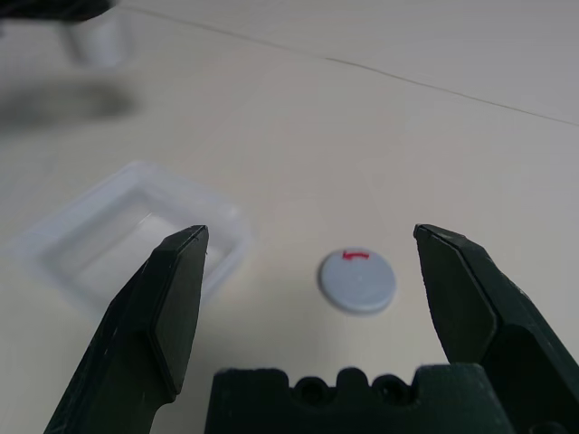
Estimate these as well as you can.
[request] What's the range from the camera to the spot at pixel x=121, y=146? Use centimeters.
[reply] 35.2 centimetres
[request] Can you tell me which is farther away, the spot at pixel x=406, y=99 or the spot at pixel x=561, y=181?
[reply] the spot at pixel x=406, y=99
[request] How far does the camera sit from the spot at pixel x=150, y=316? Use centimeters.
[reply] 8.0 centimetres
[request] The spot at pixel x=424, y=231 closer than the spot at pixel x=315, y=356? Return a boolean.
[reply] true
[request] What's the camera's distance to the spot at pixel x=27, y=415? Use centimeters.
[reply] 18.6 centimetres
